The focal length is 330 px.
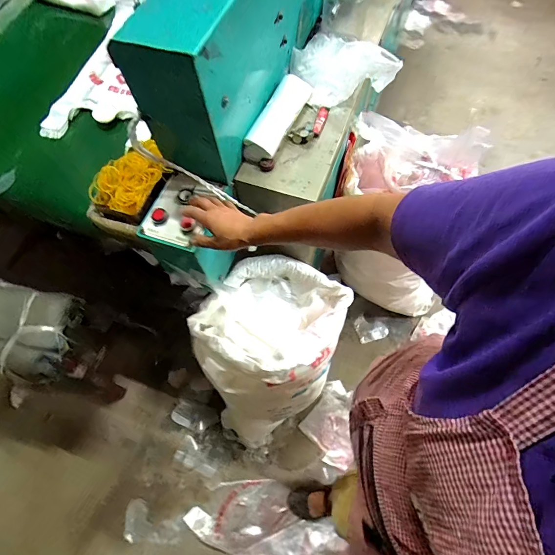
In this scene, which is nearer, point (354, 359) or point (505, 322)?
point (505, 322)

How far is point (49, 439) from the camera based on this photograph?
1.141m

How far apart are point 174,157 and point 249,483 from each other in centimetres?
101.6

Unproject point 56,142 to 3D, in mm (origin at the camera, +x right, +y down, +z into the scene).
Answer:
(-552, -337, 828)

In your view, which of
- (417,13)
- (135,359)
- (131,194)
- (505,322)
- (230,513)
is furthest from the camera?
(417,13)

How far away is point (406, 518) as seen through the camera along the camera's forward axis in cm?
36.0

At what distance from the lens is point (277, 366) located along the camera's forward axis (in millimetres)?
723

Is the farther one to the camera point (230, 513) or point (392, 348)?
point (392, 348)

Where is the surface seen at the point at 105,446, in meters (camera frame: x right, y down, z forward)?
(-0.597, 0.585, 1.149)

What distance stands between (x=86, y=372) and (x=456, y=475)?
1130mm

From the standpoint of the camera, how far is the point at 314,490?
1.064m

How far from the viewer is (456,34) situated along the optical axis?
193.3 centimetres

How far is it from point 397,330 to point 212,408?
743 millimetres

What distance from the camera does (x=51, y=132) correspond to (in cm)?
81.9

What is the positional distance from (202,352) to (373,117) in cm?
69.8

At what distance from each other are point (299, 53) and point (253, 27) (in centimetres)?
24.0

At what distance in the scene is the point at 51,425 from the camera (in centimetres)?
115.2

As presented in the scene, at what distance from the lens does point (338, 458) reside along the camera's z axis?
1094 mm

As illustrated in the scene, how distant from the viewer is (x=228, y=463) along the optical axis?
1104 millimetres

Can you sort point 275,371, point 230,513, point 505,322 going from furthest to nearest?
point 230,513 → point 275,371 → point 505,322

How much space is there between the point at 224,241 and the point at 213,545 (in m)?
1.002

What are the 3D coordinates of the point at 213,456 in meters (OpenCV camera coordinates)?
(-0.214, 0.602, 1.115)

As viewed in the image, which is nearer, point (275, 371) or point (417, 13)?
point (275, 371)
